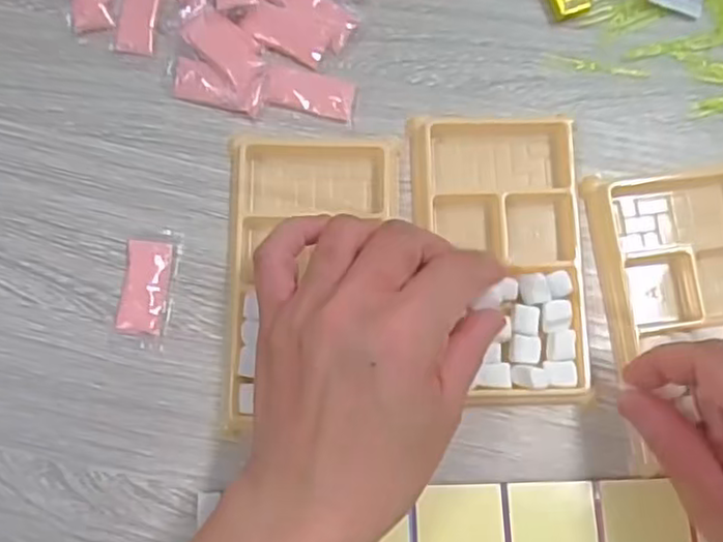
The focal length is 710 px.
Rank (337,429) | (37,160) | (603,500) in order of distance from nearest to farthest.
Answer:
(337,429) → (603,500) → (37,160)

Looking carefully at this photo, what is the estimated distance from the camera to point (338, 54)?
0.347 metres

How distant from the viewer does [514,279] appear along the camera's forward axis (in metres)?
0.319

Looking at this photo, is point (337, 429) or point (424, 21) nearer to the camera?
point (337, 429)

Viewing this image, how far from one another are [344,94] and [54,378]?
0.611 ft

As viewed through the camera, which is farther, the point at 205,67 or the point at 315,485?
the point at 205,67

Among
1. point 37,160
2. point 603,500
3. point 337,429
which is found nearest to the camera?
point 337,429

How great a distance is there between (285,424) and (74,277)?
5.42 inches

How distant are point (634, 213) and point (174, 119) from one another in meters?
0.225

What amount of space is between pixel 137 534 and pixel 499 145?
0.788 feet

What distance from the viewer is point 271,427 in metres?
0.256

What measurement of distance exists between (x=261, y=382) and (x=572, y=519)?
0.490ft

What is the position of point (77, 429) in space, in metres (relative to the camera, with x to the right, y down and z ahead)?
(-0.124, 0.070, 0.311)

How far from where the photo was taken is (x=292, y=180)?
33.5 cm

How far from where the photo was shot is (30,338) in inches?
12.51

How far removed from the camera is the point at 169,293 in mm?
324

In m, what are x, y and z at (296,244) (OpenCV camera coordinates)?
(-0.026, -0.011, 0.284)

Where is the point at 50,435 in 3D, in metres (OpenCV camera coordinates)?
(-0.136, 0.072, 0.310)

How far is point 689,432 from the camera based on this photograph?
0.267 meters

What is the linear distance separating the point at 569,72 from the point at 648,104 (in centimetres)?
4.2

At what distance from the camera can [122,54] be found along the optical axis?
0.347 meters

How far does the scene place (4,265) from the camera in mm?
326

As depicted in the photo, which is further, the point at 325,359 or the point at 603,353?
the point at 603,353
